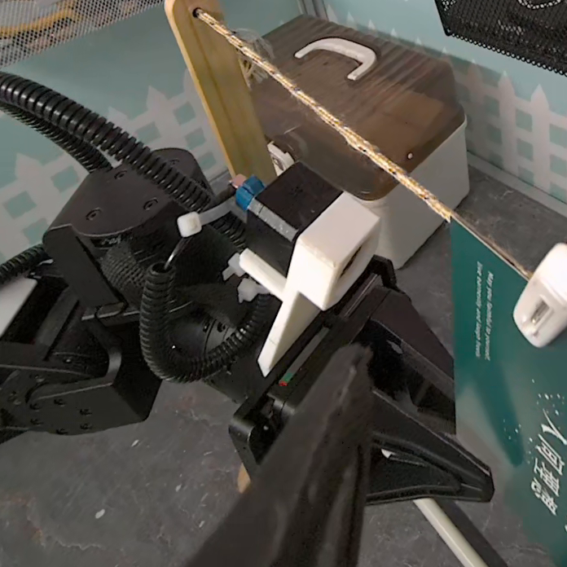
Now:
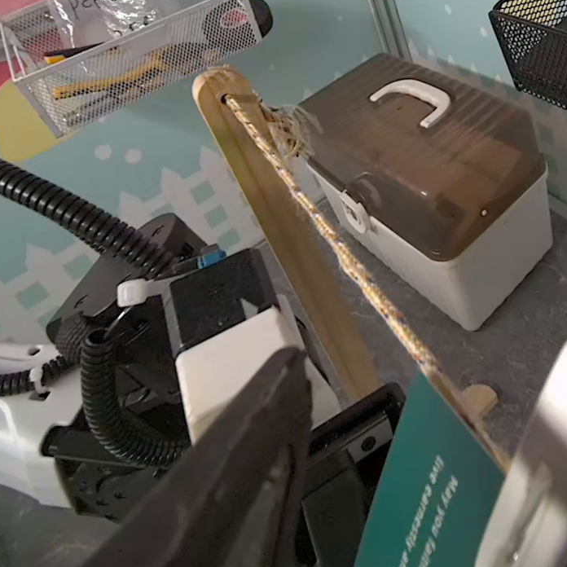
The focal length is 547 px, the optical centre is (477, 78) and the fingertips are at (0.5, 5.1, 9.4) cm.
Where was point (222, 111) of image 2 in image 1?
[197, 31]
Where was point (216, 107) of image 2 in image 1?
[190, 24]
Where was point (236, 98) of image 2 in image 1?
[211, 15]
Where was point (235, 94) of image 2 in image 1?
[209, 10]
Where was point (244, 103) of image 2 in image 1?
[211, 21]
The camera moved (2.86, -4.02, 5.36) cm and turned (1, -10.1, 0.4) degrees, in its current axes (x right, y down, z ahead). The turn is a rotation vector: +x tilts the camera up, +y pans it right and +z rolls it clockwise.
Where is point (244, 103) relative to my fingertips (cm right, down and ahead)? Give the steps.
Same point in image 1: (211, 21)
Lens distortion: small
With the camera's turn undone = (211, 21) rotated by (-1, 10.1, -0.4) degrees = (322, 35)
Disparity in x = 322 − 244 = 78 px
Pixels from centre = 322 − 477 = -155 px
Depth = (focal length × move right − pixels from centre × move ahead) / disparity = (547 × 2.86 − (-155) × 5.36) / 78 = (1564.42 − (-830.8)) / 78 = 2395.22 / 78 = 30.7 cm
Right of the camera = (x − centre x) × depth / focal length = (244 − 477) × 30.7 / 547 = -13.1 cm
Down from the camera = (y − centre y) × depth / focal length = (103 − 78) × 30.7 / 547 = 1.4 cm
From the fingertips = (right, down, depth) − fingertips = (-13.1, 1.4, 30.7) − (0.5, 5.1, 9.4) = (-13.6, -3.7, 21.3) cm
Between the fingers? no
